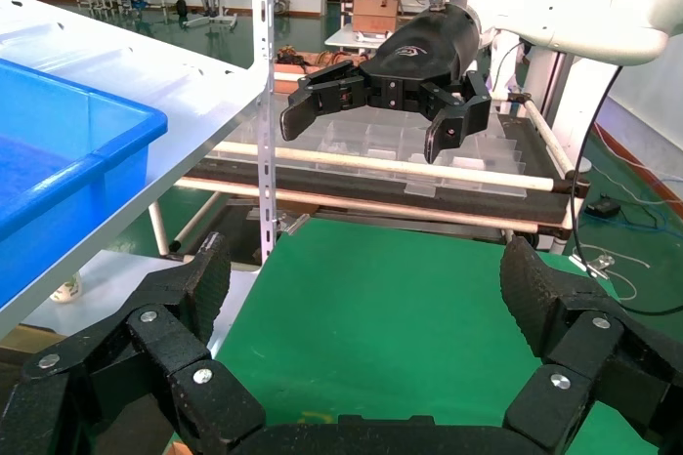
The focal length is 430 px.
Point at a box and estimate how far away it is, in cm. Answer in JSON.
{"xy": [373, 10], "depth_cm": 326.5}
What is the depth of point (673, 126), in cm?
268.0
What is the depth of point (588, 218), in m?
2.467
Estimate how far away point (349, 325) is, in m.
0.611
